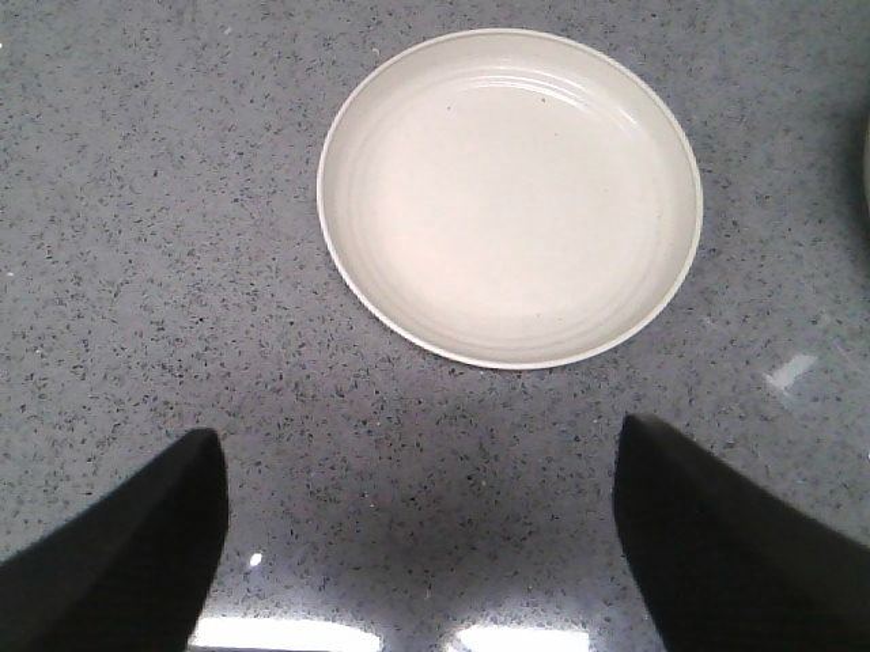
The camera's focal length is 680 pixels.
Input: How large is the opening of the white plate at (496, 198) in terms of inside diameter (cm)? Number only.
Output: 18.6
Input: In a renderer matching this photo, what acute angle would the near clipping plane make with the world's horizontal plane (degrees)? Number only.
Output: 19
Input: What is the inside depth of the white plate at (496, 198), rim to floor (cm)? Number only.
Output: 1.9
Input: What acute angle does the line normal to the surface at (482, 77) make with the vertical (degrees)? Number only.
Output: 26
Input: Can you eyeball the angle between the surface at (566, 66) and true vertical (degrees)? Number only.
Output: 54
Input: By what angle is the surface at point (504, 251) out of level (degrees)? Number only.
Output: 1
